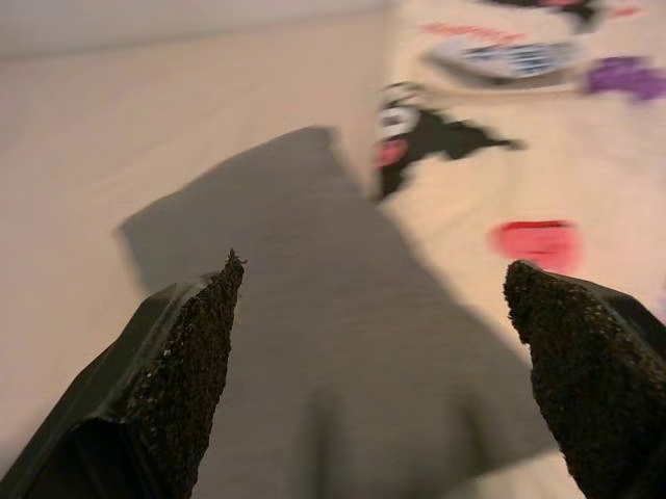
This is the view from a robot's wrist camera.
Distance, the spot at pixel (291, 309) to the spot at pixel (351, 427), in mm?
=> 79 mm.
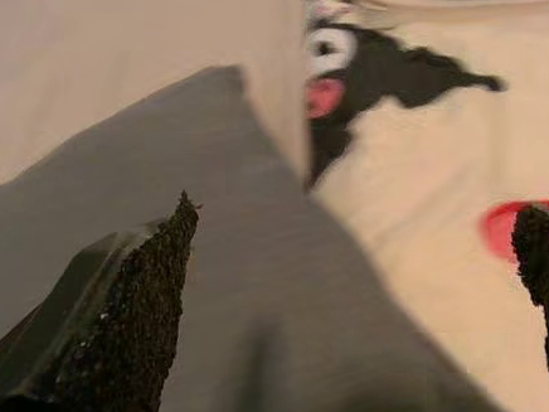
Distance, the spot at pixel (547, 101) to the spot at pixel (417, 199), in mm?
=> 127 mm.
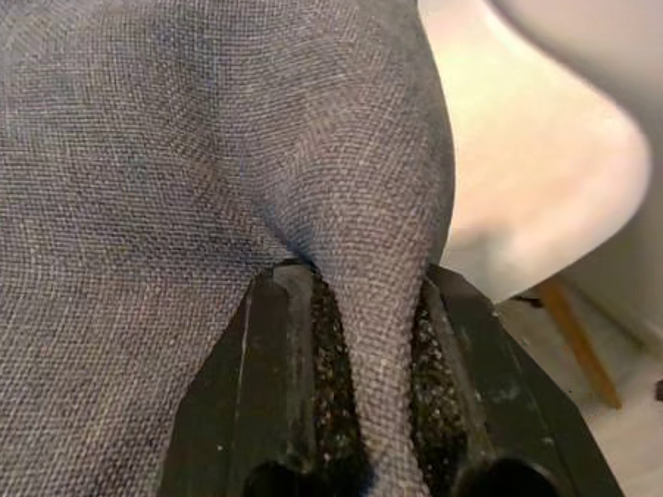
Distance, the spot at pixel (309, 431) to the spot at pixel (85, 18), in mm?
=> 97 mm.
